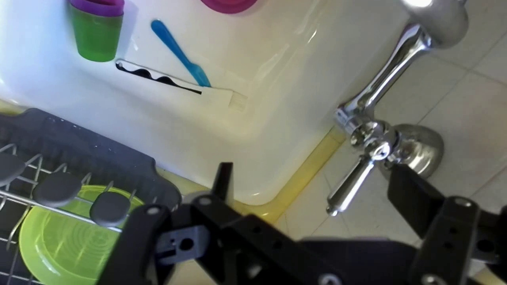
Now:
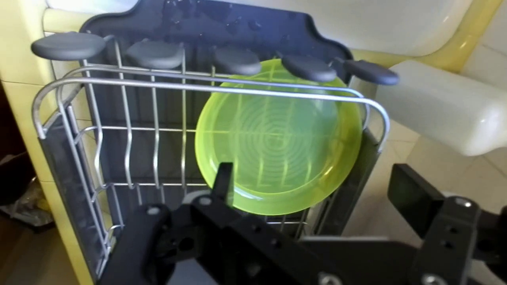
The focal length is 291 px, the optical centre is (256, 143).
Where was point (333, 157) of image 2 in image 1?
hidden
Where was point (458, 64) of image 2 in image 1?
[271, 222]
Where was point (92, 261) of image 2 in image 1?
out of view
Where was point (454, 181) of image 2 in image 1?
out of view
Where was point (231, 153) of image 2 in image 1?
[60, 235]
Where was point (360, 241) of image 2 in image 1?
on the gripper
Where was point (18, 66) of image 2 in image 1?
out of view
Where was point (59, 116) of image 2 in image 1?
out of view
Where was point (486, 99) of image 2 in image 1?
hidden
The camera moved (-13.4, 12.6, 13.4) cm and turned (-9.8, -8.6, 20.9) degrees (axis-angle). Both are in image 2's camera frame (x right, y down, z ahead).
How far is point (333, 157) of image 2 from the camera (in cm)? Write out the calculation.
Same point in image 1: hidden, so can't triangulate
Depth ≈ 36.8 cm
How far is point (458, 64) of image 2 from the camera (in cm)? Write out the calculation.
Same point in image 1: (271, 222)
Lens distortion: small
With the camera's turn undone = (271, 222) rotated by (9.8, 8.6, -20.9) degrees = (332, 154)
Disparity in x = 332 − 458 = -126 px
Pixels from centre = 332 − 256 = 76 px
Depth = (focal length × move right − pixels from centre × move ahead) ÷ disparity = (291 × (-13.4) − 76 × 13.4) ÷ (-126) = (-3899.4 − 1018.4) ÷ (-126) = -4917.8 ÷ (-126) = 39.0 cm
